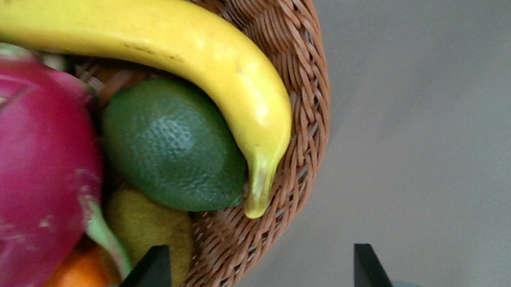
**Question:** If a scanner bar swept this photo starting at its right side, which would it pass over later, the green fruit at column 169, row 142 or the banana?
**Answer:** The banana.

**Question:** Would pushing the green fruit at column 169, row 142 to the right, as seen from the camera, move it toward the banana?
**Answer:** No.

